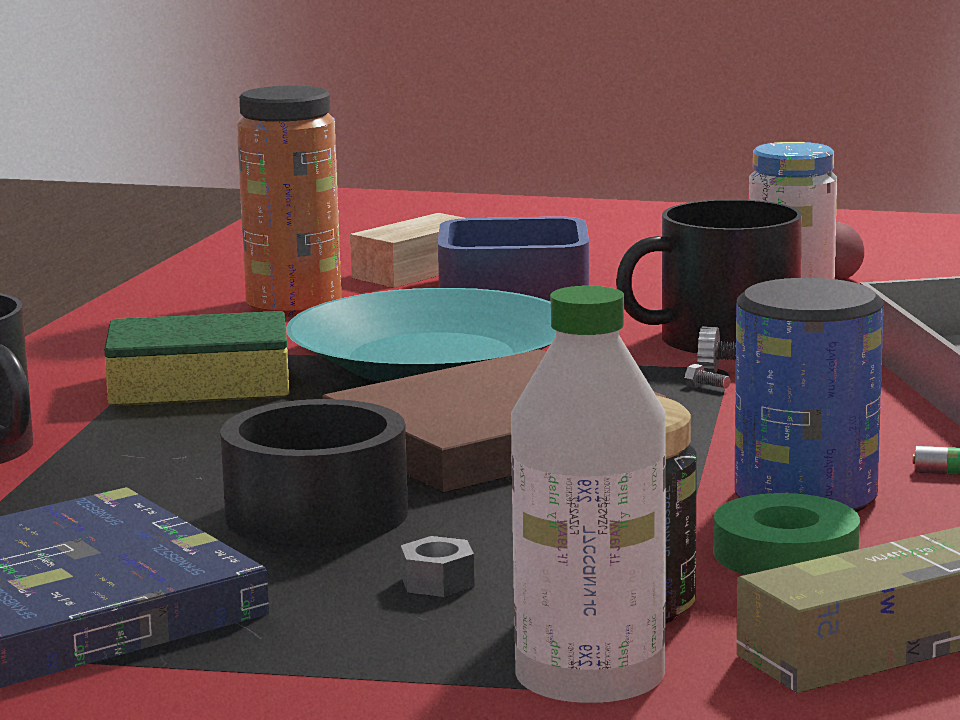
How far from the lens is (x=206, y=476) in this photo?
121.4 cm

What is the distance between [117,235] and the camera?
5.755 metres

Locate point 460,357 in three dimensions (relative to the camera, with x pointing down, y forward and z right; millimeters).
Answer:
(-2, 1413, -12)

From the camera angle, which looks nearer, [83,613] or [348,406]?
[83,613]

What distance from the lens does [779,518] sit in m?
1.097

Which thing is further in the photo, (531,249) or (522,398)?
(531,249)

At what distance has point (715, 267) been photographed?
1405 millimetres

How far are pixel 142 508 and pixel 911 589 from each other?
383mm

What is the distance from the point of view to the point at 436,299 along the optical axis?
149.5 centimetres

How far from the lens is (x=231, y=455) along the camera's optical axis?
3.658 ft

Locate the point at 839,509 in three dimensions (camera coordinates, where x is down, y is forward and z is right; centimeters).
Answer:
(7.3, 108.9, 17.6)

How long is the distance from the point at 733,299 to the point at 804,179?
0.486 feet

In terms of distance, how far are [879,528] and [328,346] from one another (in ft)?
1.432

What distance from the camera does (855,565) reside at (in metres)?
0.968

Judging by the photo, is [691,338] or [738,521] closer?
[738,521]

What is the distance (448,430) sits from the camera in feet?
3.944

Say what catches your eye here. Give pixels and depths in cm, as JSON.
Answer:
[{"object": "tray", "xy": [514, 262], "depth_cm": 153.3}, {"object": "jar", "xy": [288, 198], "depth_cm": 150.7}]

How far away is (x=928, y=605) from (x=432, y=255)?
73.6 cm
